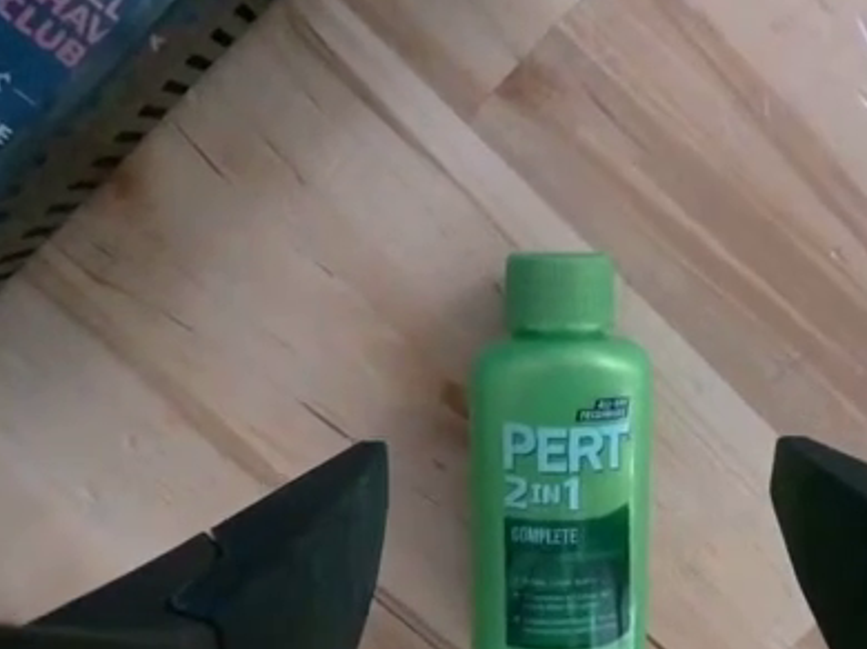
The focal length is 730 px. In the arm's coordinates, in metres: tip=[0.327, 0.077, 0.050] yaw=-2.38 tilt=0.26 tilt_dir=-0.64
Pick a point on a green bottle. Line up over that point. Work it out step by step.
Green bottle: at (559, 492)
Where the gripper would land: (586, 418)
Gap right in the image ≈ -0.005 m
Gap up in the image ≈ -0.016 m
Image right, in the arm's axes = (cos(yaw), sin(yaw)) = (cos(-2.38), sin(-2.38)) = (-0.724, -0.690)
Image up, in the arm's axes = (-sin(yaw), cos(yaw)) = (0.690, -0.724)
Move = gap right * image right + gap up * image up = -0.005 * (-0.724, -0.690) + (-0.016) * (0.690, -0.724) = (-0.007, 0.015) m
New position = tip + move = (0.327, 0.077) + (-0.007, 0.015) = (0.320, 0.092) m
Length of the move = sqrt((-0.007)^2 + 0.015^2) = 0.017 m
Lined up to begin with (within 0.02 m)? 0.017 < 0.02, so yes
